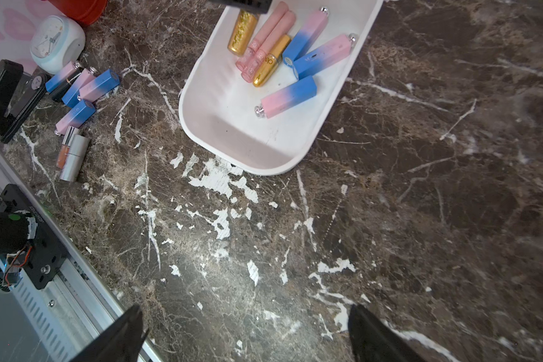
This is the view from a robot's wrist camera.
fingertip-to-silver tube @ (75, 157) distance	0.393 m
